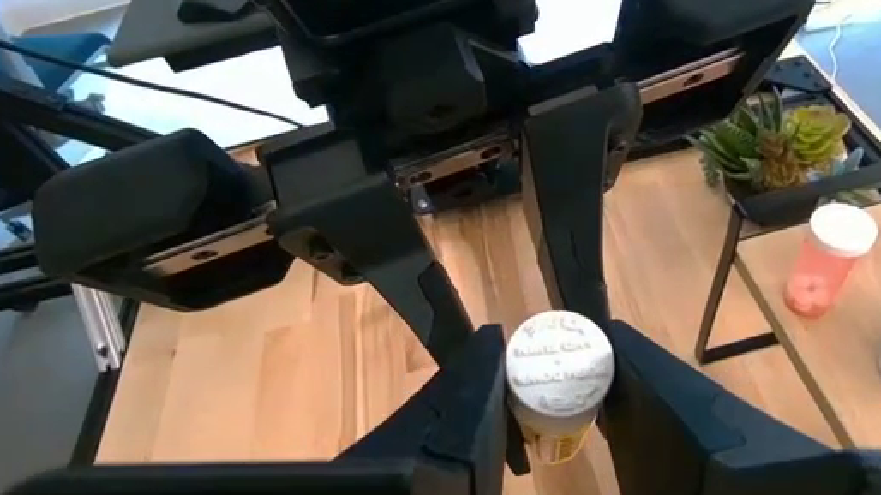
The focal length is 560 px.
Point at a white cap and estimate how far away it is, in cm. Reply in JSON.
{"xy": [844, 226], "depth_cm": 24.2}
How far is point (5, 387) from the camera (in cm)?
51.8
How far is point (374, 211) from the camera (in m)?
0.135
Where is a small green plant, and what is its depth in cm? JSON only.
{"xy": [775, 146], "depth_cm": 42.6}
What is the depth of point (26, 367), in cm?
52.8
